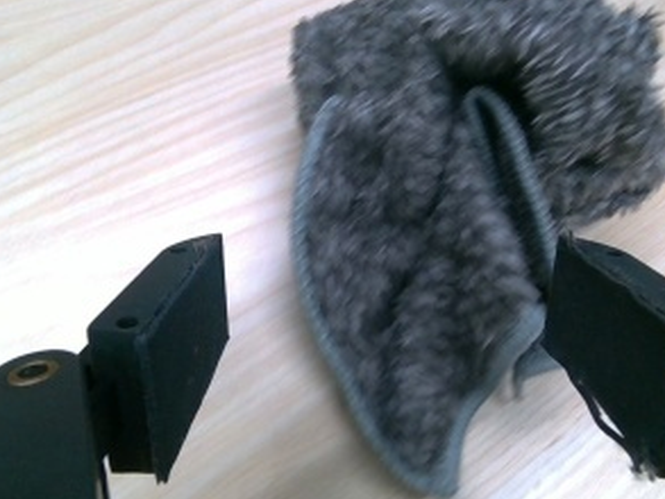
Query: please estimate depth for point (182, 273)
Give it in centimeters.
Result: 8.4 cm
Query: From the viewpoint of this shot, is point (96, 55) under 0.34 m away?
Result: Yep
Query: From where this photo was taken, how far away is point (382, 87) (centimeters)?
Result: 14.4 cm
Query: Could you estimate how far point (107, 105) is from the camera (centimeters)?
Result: 18.6 cm
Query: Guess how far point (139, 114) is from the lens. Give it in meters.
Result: 0.185 m
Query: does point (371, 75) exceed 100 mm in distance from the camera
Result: Yep
